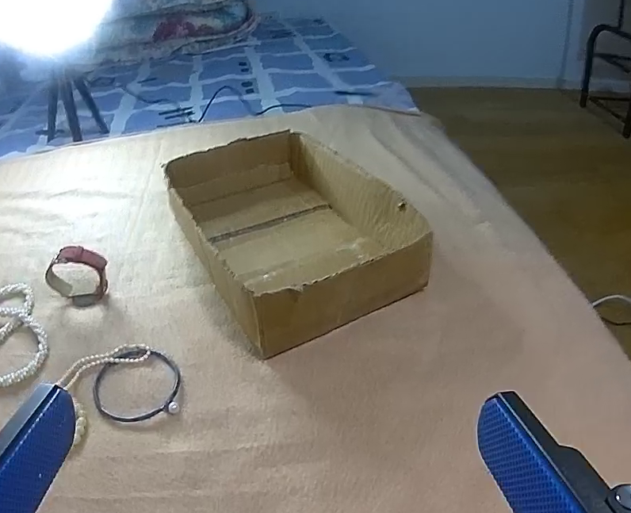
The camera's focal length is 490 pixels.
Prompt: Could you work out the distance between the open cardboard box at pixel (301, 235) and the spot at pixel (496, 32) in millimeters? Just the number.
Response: 1827

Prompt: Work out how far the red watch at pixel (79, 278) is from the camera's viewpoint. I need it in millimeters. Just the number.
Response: 455

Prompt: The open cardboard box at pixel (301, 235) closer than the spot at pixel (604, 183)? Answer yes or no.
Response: yes

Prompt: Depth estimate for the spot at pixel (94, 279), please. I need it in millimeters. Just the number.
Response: 455

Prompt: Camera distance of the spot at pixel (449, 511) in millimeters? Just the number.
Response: 273

